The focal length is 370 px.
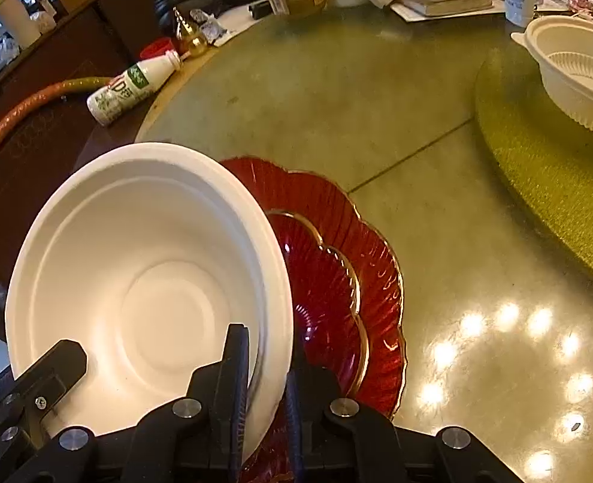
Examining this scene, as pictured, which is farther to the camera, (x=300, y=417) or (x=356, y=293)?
(x=356, y=293)

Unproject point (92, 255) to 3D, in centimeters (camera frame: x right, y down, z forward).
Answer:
(-9.3, 0.7, 15.1)

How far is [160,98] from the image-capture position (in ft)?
1.47

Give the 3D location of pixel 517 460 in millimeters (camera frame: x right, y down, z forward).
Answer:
(122, 115, 146)

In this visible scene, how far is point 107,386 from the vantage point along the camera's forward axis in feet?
0.47

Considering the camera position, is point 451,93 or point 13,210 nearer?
point 451,93

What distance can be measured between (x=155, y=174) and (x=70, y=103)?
1.09 m

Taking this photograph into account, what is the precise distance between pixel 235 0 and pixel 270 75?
0.28m

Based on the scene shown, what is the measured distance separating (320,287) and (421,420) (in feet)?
0.32

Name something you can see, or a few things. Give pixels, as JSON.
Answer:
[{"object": "green glass tabletop", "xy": [371, 115]}]

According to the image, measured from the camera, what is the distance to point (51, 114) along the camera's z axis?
34.74 inches

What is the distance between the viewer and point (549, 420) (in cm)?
15.2

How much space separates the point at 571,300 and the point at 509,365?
0.201ft

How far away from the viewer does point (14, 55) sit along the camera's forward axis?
78.4 centimetres

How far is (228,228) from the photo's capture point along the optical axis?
0.13m

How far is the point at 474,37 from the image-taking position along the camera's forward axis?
1.055 ft

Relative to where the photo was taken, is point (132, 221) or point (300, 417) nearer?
point (300, 417)

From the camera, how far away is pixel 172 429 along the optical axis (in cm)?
6.9
